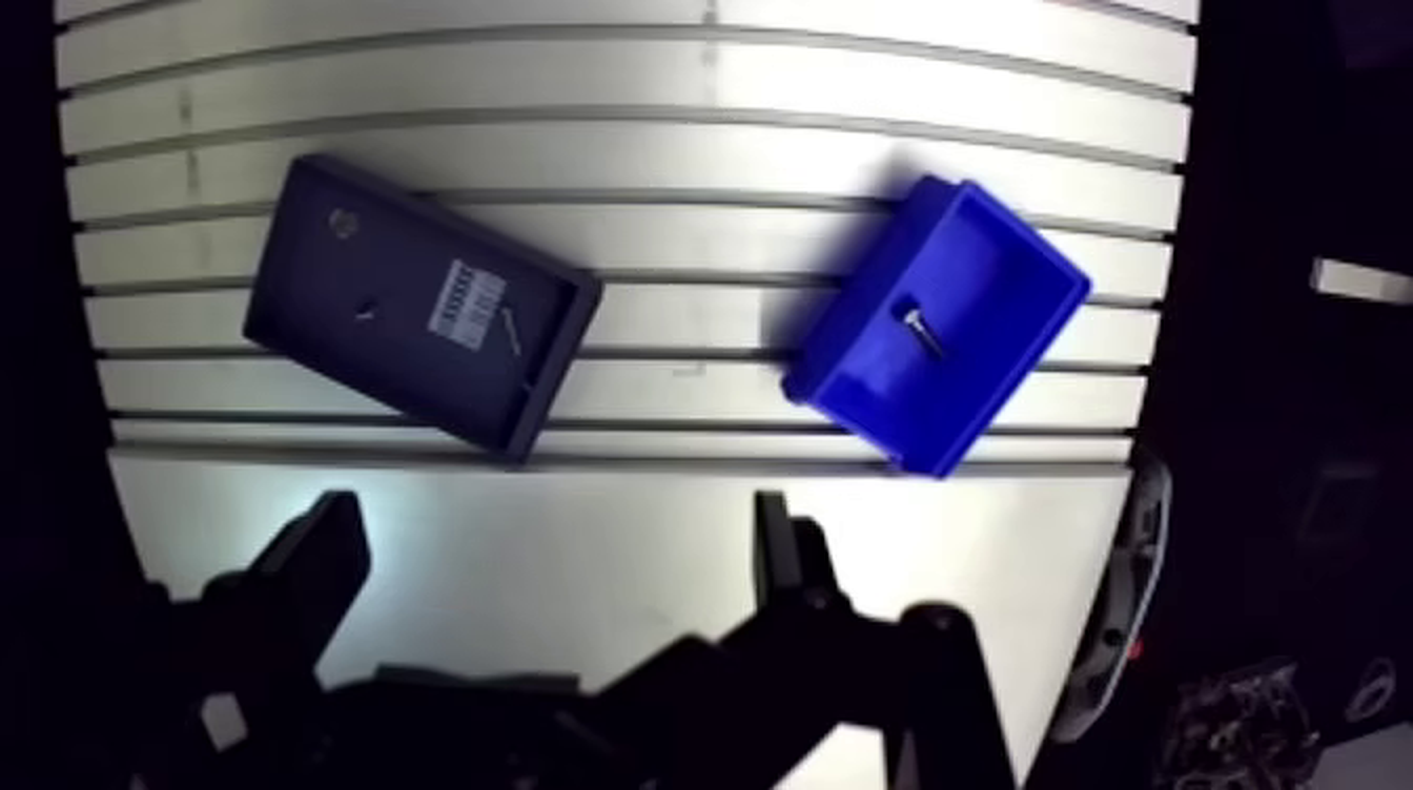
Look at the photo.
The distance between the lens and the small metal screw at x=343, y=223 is 46.0 cm.
